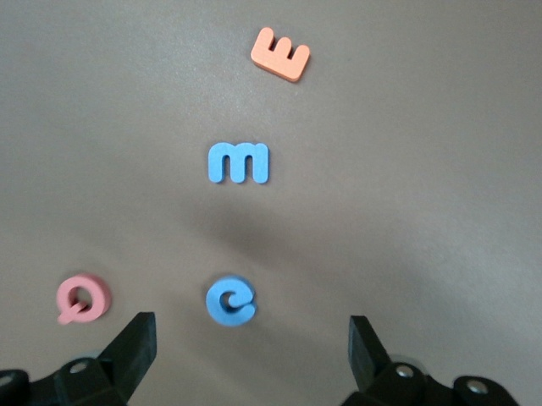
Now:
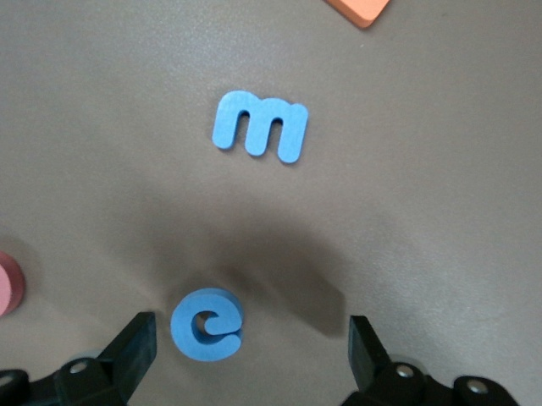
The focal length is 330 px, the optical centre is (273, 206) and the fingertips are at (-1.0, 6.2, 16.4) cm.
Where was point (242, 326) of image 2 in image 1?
[254, 298]
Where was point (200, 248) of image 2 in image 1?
[216, 250]
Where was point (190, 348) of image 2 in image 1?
[221, 318]
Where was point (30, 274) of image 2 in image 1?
[112, 285]
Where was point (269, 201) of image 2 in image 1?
[256, 211]
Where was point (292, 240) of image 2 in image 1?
[278, 234]
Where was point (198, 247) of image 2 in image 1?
[215, 249]
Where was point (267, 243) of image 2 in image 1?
[260, 239]
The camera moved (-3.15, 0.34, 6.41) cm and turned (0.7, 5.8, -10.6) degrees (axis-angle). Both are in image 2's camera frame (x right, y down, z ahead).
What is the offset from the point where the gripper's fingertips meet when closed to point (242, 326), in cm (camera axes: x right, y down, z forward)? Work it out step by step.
Same point in image 1: (254, 298)
Lens distortion: small
Corrected for the turn = (254, 298) rotated by (-0.7, -5.8, 10.6) degrees = (203, 295)
Parallax in x = 203 - 242 = -39 px
Pixels from centre = 203 - 273 = -70 px
Depth = (focal length * move right - pixels from centre * move ahead) / parallax = (330 * (-3.15) - (-70) * 6.41) / (-39) = (-1039.5 - (-448.7)) / (-39) = -590.8 / (-39) = 15.1 cm
Right of the camera = (x - centre x) * depth / focal length = (242 - 273) * 15.1 / 330 = -1.4 cm
Down from the camera = (y - centre y) * depth / focal length = (326 - 206) * 15.1 / 330 = 5.5 cm
From the fingertips = (right, down, depth) - fingertips = (-1.4, 5.5, 15.1) - (-1.0, 6.2, 16.4) = (-0.4, -0.7, -1.3) cm
Would the fingertips close on that exact spot? yes
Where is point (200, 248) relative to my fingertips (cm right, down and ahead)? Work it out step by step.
Same point in image 1: (216, 250)
Lens distortion: small
Corrected for the turn = (216, 250) rotated by (-0.7, -5.8, 10.6) degrees = (173, 241)
Parallax in x = 173 - 200 = -27 px
Pixels from centre = 173 - 273 = -100 px
Depth = (focal length * move right - pixels from centre * move ahead) / parallax = (330 * (-3.15) - (-100) * 6.41) / (-27) = (-1039.5 - (-641)) / (-27) = -398.5 / (-27) = 14.8 cm
Right of the camera = (x - centre x) * depth / focal length = (200 - 273) * 14.8 / 330 = -3.3 cm
Down from the camera = (y - centre y) * depth / focal length = (248 - 206) * 14.8 / 330 = 1.9 cm
From the fingertips = (right, down, depth) - fingertips = (-3.3, 1.9, 14.8) - (-1.0, 6.2, 16.4) = (-2.3, -4.3, -1.6) cm
Would the fingertips close on that exact spot? no
